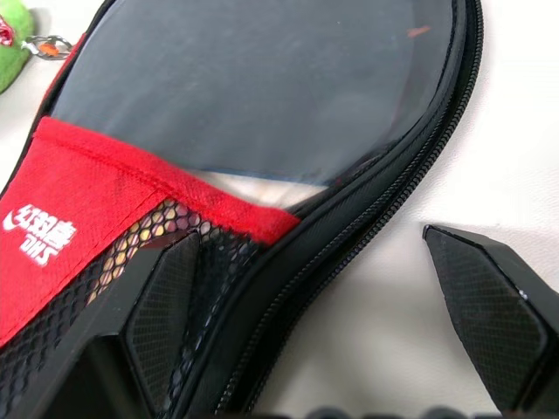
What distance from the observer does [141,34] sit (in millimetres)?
152

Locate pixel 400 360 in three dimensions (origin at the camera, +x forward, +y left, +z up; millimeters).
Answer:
(93, -34, -41)

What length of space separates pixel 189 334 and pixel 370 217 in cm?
6.1

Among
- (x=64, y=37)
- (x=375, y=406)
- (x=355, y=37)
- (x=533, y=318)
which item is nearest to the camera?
(x=533, y=318)

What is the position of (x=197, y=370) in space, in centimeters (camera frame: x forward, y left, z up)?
(8.6, 1.9, -4.1)

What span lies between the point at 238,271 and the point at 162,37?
114mm

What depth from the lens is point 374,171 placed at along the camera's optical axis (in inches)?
4.06

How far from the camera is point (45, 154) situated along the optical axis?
13.2 cm

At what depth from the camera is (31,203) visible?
0.416 feet

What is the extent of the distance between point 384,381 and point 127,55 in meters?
0.16

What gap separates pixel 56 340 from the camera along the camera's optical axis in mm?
103

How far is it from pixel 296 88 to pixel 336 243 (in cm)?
5.7

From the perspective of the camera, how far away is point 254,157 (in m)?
0.11

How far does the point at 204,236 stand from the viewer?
0.334 feet

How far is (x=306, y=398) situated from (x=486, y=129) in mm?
100

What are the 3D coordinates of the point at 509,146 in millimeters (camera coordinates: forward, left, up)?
(107, -73, 20)

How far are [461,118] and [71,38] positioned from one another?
9.10 inches

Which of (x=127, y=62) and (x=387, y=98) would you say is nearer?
(x=387, y=98)

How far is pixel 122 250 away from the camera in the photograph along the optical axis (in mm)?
109

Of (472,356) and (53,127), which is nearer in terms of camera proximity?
(472,356)

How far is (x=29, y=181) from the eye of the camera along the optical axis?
0.13 meters

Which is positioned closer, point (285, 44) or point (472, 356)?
point (472, 356)

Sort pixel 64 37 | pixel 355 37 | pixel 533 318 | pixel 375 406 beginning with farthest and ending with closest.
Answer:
1. pixel 64 37
2. pixel 355 37
3. pixel 375 406
4. pixel 533 318
